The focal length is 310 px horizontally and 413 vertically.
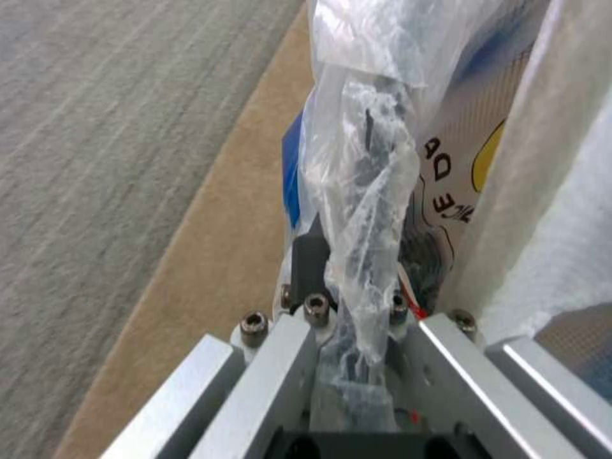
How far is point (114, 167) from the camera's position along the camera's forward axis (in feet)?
1.641

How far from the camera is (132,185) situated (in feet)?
1.612

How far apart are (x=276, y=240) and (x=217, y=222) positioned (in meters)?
0.095

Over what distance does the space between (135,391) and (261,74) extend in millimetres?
502

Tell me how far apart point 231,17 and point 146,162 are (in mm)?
384

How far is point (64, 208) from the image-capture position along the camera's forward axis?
45.5 centimetres

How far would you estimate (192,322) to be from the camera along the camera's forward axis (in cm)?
40.2

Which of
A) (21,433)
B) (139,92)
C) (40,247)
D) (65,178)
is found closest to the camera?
(21,433)

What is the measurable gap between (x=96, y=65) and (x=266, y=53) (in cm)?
33.9

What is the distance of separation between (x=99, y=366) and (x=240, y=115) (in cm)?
38.6

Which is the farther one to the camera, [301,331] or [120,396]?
[120,396]

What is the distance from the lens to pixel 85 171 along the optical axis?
489 millimetres

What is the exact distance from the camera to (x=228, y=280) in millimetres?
436

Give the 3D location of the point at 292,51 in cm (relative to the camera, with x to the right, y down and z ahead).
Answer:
(-3.2, -31.3, 71.2)

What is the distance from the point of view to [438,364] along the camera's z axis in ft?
0.269

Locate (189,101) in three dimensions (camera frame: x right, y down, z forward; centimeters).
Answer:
(-22.5, -18.9, 59.3)

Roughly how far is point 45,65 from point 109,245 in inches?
13.78

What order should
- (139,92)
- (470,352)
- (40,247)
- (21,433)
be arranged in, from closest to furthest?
1. (470,352)
2. (21,433)
3. (40,247)
4. (139,92)

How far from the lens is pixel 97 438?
1.096 ft

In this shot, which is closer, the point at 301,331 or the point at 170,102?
the point at 301,331

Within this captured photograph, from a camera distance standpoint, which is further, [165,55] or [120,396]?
[165,55]

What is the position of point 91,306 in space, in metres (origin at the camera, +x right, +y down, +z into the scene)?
(-0.283, 0.074, 0.402)

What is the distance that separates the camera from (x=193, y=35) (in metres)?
0.685
